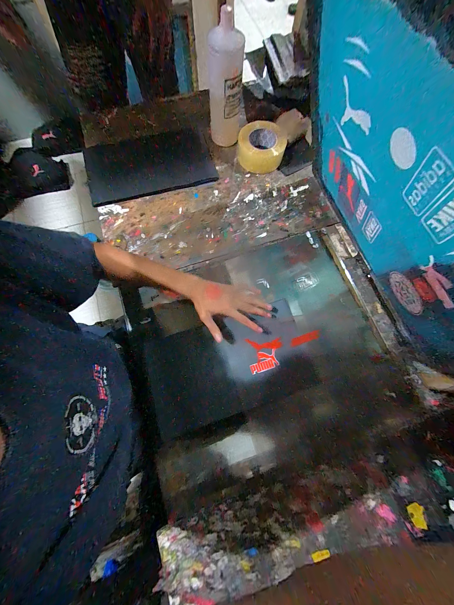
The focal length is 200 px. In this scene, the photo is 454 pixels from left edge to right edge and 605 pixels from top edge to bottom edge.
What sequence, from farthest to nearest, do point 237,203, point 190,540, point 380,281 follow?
point 237,203
point 380,281
point 190,540

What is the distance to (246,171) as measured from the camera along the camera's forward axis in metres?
0.58

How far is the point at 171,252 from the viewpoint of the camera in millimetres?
514

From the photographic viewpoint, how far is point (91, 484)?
0.827ft

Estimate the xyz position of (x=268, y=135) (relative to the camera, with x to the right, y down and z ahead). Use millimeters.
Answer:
(121, -486, 576)

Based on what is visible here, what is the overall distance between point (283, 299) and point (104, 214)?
1.731 ft

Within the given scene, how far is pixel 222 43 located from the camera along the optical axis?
41.2 cm

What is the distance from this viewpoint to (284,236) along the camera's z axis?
0.54 m

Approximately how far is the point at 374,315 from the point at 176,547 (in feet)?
2.07

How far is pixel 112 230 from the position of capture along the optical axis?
1.727 feet

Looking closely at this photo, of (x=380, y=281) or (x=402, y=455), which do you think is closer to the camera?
(x=402, y=455)

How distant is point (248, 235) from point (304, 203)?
19.3 centimetres

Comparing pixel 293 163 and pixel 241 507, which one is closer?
pixel 241 507

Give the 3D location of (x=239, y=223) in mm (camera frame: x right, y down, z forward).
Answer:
(35, -216, 541)

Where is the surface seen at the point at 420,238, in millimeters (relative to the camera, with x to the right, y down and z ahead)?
(399, -131, 407)

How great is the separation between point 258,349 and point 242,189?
0.45 metres

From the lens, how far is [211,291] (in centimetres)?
43.7

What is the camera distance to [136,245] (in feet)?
1.70

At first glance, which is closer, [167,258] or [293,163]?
[167,258]

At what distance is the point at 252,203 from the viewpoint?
0.56m

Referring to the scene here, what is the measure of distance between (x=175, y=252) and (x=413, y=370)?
638 mm

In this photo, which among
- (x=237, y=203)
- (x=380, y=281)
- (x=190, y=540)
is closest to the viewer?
(x=190, y=540)

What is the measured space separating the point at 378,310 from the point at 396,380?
0.17 metres
